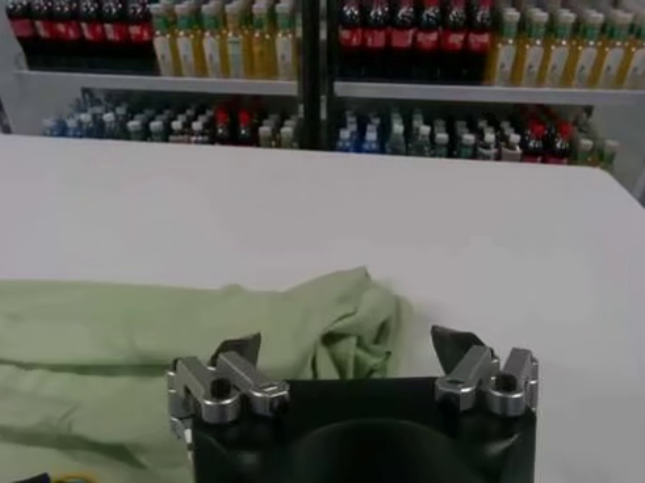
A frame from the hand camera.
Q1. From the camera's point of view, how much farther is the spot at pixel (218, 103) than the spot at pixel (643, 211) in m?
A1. 1.08 m.

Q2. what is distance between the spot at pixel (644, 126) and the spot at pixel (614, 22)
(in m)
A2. 0.31 m.

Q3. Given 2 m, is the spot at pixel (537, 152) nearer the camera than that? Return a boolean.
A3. True

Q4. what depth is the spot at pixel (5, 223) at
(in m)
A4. 0.48 m.

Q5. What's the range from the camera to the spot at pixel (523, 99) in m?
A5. 1.22 m.

